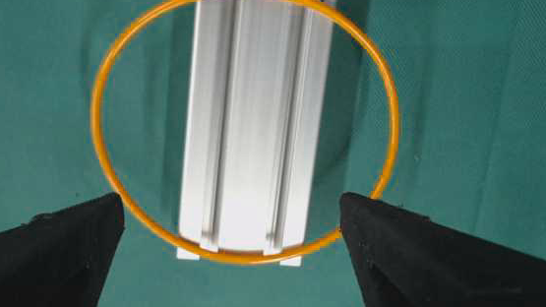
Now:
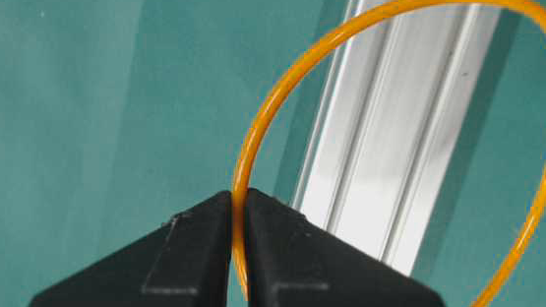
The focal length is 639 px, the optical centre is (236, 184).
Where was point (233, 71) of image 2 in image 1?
[99, 34]
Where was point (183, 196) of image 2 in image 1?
[72, 171]
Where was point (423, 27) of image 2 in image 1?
out of view
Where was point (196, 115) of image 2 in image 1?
[69, 85]
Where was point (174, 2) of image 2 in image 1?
out of view
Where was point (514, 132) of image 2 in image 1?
[394, 61]
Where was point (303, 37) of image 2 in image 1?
out of view
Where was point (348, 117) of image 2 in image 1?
[215, 62]
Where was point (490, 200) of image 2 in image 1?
[384, 134]
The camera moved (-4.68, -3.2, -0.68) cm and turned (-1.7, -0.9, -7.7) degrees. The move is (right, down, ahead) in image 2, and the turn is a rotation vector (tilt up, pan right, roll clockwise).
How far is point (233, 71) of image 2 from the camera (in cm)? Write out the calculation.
In image 1: (99, 34)
Lens distortion: small
Corrected for the turn = (99, 34) rotated by (1.7, 0.9, 7.7) degrees = (131, -2)
Disparity in x = 131 - 233 = -102 px
Pixels from centre = 131 - 236 = -105 px
Depth = (focal length * move right - pixels from centre * move ahead) / disparity = (639 * (-4.68) - (-105) * (-0.68)) / (-102) = (-2990.52 - 71.4) / (-102) = -3061.92 / (-102) = 30.0 cm
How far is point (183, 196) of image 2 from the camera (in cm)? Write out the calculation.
In image 1: (72, 171)
Lens distortion: small
Corrected for the turn = (72, 171) rotated by (1.7, 0.9, 7.7) degrees = (87, 131)
Disparity in x = 87 - 183 = -96 px
Pixels from centre = 87 - 236 = -149 px
Depth = (focal length * move right - pixels from centre * move ahead) / disparity = (639 * (-4.68) - (-149) * (-0.68)) / (-96) = (-2990.52 - 101.32) / (-96) = -3091.84 / (-96) = 32.2 cm
